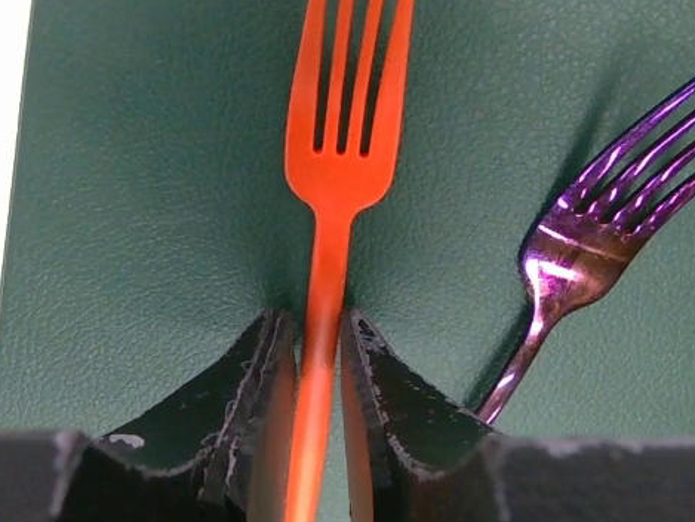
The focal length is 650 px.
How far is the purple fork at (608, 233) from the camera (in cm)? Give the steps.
Actual span ≈ 2.2 cm
Edge pixels: (564, 190), (632, 257)
Span in the image = sqrt((632 - 564)^2 + (257 - 190)^2) = 95 px
Depth = focal length * actual span / span in the image = 650 * 2.2 / 95 = 15.1 cm
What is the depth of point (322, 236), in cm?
14.1
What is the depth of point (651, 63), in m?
0.128
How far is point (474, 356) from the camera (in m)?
0.157
